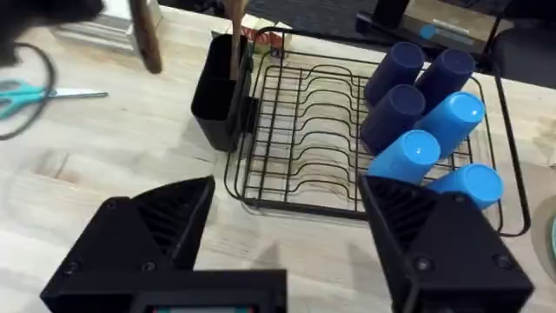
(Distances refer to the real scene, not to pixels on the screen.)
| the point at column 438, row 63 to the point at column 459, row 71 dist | 3.2 cm |
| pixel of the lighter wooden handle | column 235, row 42 |
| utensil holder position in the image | column 217, row 96 |
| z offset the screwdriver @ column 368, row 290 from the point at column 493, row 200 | not found |
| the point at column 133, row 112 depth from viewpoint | 56.1 cm |
